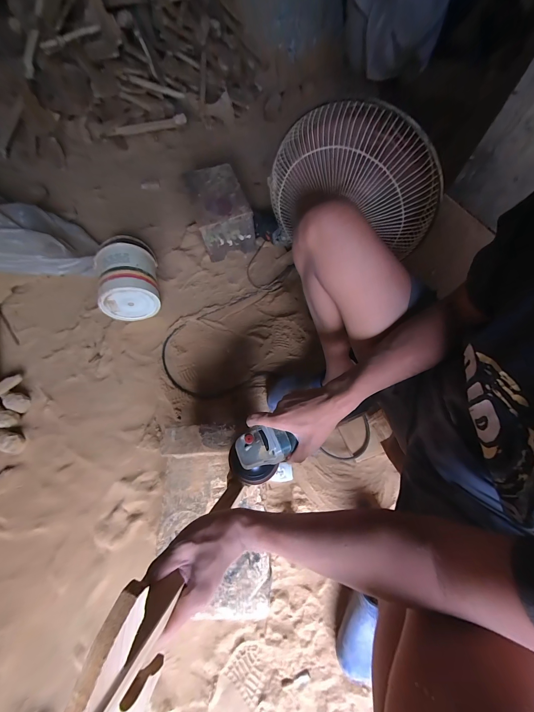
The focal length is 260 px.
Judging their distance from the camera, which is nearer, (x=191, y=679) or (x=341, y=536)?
(x=341, y=536)

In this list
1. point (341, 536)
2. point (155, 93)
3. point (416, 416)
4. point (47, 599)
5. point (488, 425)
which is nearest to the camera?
point (488, 425)

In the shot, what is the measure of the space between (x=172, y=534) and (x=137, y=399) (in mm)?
424

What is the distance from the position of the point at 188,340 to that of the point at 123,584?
64.2cm

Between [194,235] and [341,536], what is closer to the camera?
[341,536]

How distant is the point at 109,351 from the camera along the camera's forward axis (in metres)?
0.870

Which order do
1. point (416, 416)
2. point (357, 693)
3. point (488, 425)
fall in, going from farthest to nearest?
point (357, 693) → point (416, 416) → point (488, 425)

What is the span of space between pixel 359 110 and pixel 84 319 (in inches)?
38.35

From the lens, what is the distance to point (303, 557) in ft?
0.965

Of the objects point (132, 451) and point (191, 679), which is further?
point (132, 451)

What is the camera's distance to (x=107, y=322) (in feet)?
3.079

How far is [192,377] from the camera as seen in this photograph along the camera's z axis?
817mm

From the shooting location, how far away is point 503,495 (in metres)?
0.260

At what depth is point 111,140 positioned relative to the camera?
117.3 cm

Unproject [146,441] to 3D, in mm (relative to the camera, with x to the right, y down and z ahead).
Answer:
(-332, 241, 726)

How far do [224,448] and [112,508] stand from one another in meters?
0.371

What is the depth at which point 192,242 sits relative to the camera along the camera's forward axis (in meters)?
1.068

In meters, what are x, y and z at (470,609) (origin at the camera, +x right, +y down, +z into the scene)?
(0.179, 0.224, 0.219)

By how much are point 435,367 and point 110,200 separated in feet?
4.503

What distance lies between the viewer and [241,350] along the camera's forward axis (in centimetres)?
86.0

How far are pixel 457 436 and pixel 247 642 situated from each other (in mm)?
605

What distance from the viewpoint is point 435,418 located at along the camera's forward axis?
0.364 metres

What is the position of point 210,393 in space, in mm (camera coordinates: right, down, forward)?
(-171, 116, 797)
